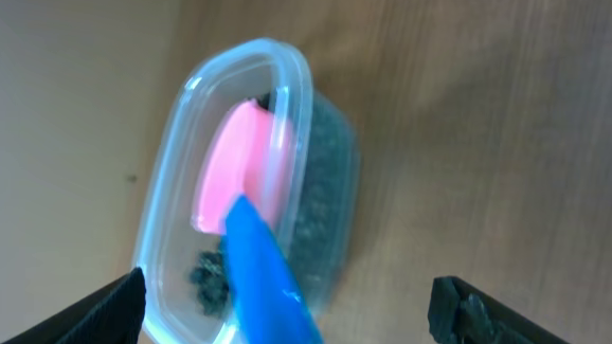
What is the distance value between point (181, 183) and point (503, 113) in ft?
0.604

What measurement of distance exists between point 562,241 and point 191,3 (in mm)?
528

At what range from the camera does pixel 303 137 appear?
5.65 inches

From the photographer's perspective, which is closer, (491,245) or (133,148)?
(491,245)

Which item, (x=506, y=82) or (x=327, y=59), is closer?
(x=506, y=82)

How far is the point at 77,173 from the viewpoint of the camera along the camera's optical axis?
0.432 metres

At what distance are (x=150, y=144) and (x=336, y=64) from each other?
1.063 feet

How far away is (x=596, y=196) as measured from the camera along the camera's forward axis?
12.6cm

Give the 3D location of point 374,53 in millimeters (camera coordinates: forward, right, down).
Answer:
(217, 43, -75)

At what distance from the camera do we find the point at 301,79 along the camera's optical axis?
0.149 meters

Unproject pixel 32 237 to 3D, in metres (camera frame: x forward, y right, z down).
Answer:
(0.401, -0.332, 0.080)

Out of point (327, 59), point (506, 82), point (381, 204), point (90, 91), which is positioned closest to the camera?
point (506, 82)

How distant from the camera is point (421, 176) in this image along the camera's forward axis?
0.175 meters

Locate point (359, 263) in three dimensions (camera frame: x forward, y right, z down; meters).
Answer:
(0.188, 0.029, 0.049)

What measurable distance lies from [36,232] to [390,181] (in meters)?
0.439

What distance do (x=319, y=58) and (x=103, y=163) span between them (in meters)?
0.354

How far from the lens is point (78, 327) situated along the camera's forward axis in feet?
0.212

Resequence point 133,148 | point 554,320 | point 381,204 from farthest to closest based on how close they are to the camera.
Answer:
point 133,148 → point 381,204 → point 554,320

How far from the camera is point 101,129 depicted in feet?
1.473

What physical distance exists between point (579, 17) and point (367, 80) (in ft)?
0.340

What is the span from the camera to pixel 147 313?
18.8cm

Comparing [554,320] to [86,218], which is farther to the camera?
[86,218]

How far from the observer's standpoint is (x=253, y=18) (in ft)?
1.135
